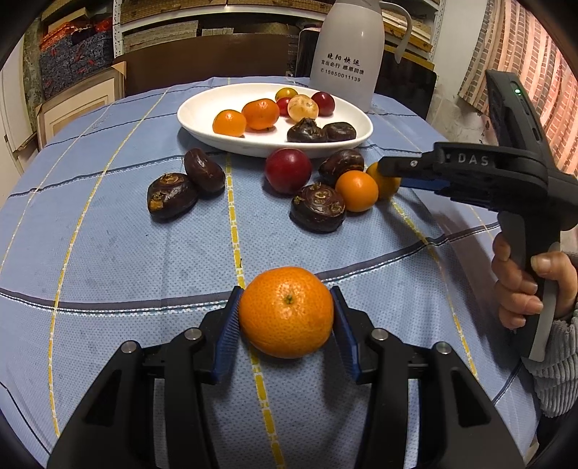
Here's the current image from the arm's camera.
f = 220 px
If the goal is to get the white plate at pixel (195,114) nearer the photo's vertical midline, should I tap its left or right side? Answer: Left.
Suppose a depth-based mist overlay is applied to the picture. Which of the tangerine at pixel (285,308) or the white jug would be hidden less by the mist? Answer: The tangerine.
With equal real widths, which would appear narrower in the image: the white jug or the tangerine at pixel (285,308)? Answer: The white jug.
